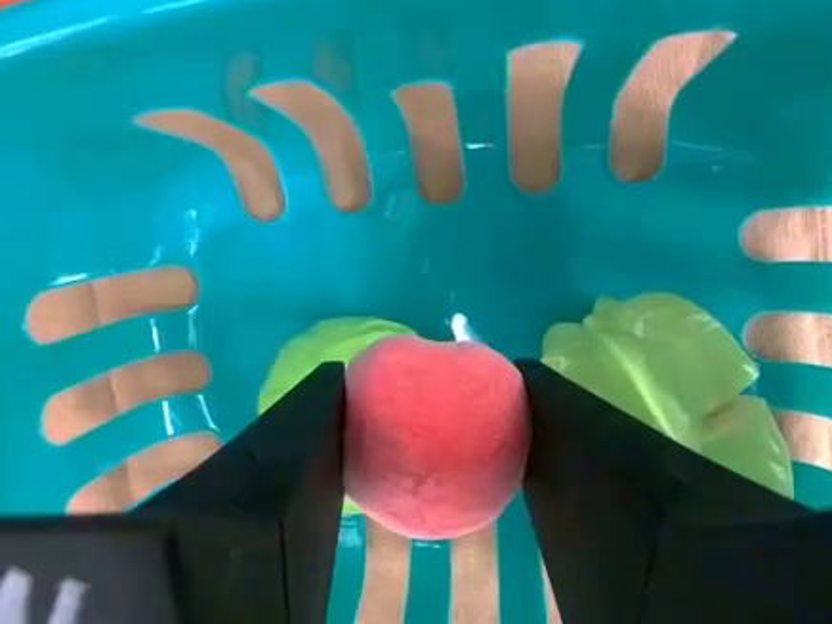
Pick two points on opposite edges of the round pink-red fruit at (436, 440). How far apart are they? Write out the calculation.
True span ≈ 2.9 cm
Opposite edges: (433, 539), (439, 343)
Span in pixels = √((439 − 433)² + (539 − 343)²) = 196 px
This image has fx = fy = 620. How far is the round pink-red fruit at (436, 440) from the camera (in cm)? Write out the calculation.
Depth = focal length × true span / span in pixels = 620 × 2.9 / 196 = 9.2 cm
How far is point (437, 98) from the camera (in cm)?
14.5
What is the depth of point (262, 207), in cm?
18.6
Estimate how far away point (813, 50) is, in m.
0.111
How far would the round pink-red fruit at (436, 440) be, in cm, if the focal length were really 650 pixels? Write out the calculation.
Depth = focal length × true span / span in pixels = 650 × 2.9 / 196 = 9.6 cm
